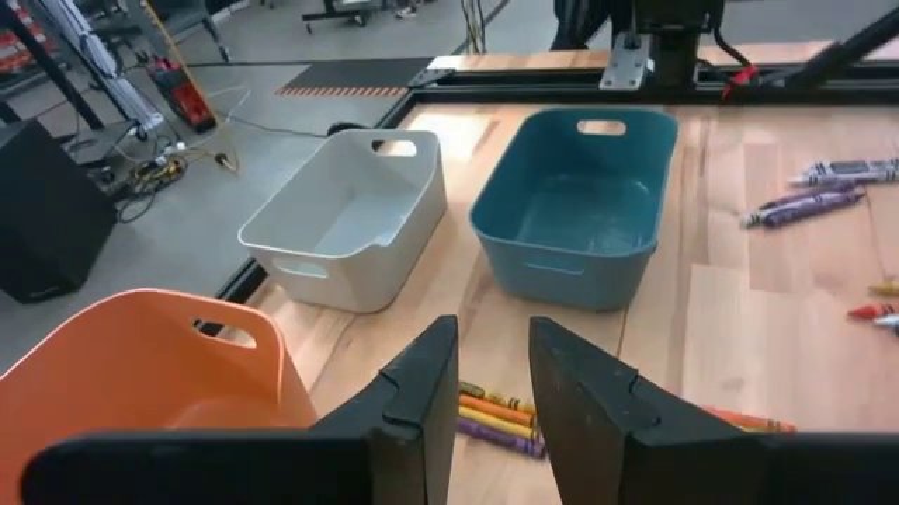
Q1. Viewed upside down, would the purple crayon at pixel <825, 202> look lower in the photo than the yellow crayon at pixel <472, 414>?
A1. yes

Q2. Which side of the image, left or right, is nearer to the purple crayon at pixel <825, 202>?
A2. right

Q3. If the yellow crayon at pixel <472, 414> is pushed straight away from the purple crayon at pixel <825, 202>, which way does the yellow crayon at pixel <472, 414> slide in the image, right or left?
A3. left

